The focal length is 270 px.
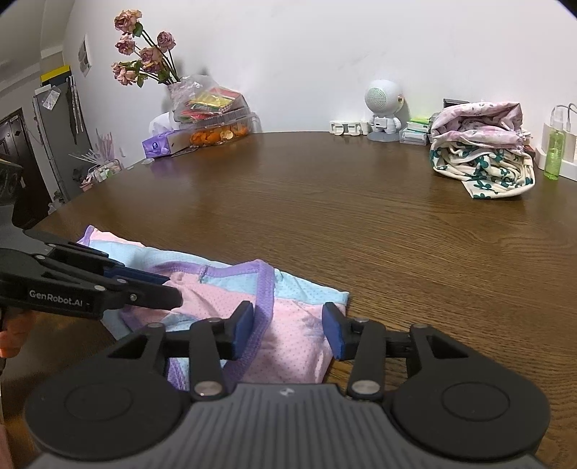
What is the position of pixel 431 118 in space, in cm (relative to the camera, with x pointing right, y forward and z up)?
(27.9, 43.3, 24.9)

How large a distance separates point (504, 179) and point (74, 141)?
333.7 centimetres

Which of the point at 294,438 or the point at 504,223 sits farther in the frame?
the point at 504,223

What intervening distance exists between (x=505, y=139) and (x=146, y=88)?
149.1 cm

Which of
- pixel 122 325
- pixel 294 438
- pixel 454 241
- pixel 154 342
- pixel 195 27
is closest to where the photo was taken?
pixel 294 438

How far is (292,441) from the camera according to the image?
0.131 ft

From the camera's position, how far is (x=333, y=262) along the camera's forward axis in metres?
0.221

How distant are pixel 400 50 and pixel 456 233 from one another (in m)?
0.463

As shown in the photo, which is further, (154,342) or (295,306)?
(295,306)

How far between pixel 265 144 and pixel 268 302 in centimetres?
54.7

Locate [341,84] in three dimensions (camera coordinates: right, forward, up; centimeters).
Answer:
(12.7, 56.5, 39.0)

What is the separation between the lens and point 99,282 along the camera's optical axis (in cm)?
13.5

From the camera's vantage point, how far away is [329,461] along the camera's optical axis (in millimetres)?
35

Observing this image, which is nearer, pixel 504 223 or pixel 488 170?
pixel 504 223

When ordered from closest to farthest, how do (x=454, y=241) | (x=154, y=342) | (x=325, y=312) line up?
(x=154, y=342), (x=325, y=312), (x=454, y=241)

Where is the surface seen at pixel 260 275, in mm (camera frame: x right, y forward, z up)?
(-20, 193, -22)

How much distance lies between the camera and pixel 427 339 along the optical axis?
7.7 centimetres

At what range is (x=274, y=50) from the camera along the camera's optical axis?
2.001ft

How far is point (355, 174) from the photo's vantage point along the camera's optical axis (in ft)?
1.227

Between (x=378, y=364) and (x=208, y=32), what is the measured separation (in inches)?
40.48

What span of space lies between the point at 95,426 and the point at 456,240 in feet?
0.876

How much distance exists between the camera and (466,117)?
26.7 cm

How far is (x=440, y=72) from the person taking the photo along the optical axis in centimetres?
40.6
